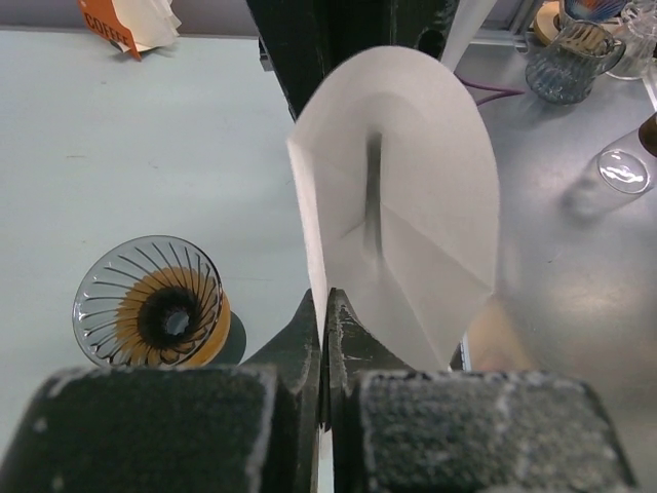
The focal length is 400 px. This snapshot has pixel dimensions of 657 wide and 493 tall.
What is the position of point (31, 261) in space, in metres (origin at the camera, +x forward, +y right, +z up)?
(0.513, -0.389, -0.015)

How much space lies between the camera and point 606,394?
49.0 cm

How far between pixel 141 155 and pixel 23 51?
29.7 centimetres

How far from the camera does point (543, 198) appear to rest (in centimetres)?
59.6

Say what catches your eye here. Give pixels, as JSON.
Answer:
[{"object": "orange ring", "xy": [215, 336]}]

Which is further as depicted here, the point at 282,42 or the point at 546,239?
the point at 546,239

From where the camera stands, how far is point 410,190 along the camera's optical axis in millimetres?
155

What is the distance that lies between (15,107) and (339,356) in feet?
2.454

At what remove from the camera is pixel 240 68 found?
2.169 ft

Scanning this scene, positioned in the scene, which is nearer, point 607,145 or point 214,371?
point 214,371

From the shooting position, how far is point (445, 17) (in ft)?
0.390

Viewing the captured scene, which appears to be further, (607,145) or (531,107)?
(531,107)

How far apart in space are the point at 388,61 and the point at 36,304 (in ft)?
1.793

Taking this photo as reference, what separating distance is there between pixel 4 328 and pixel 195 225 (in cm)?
25.4

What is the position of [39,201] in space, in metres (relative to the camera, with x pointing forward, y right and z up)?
(0.546, -0.403, 0.066)

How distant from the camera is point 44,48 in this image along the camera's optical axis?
654 mm

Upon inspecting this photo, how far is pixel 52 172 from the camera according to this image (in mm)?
565

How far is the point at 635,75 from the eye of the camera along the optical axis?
700 mm
